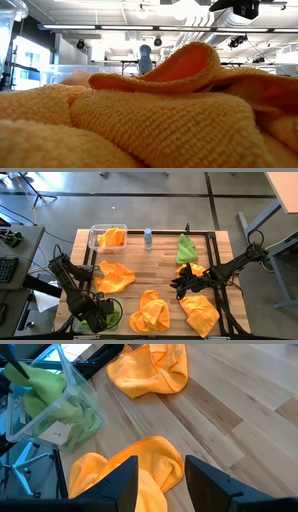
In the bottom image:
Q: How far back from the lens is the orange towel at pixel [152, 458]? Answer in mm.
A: It's roughly 355 mm from the lens.
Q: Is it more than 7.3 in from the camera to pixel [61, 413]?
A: yes
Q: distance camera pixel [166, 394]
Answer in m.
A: Estimated at 0.425 m.
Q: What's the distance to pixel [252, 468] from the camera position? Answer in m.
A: Pixel [252, 468] sits about 0.278 m away.
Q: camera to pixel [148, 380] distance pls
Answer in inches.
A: Around 16.8 in.
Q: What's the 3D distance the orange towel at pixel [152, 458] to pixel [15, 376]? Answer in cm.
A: About 33.0 cm.
